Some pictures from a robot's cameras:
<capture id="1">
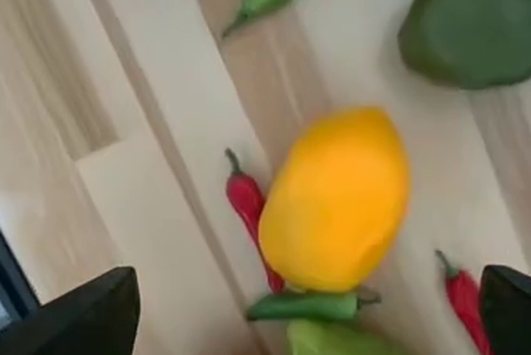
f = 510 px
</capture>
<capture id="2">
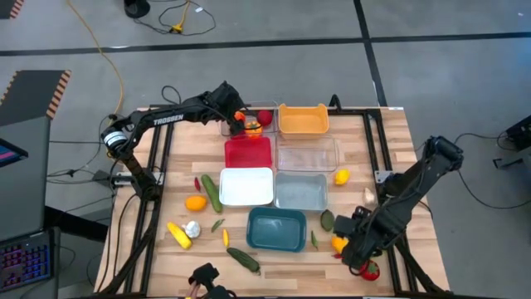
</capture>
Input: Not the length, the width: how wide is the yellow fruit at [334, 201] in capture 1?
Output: 4.9 centimetres
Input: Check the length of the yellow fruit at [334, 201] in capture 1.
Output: 7.5 centimetres
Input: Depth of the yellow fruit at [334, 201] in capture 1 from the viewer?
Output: 18.6 centimetres
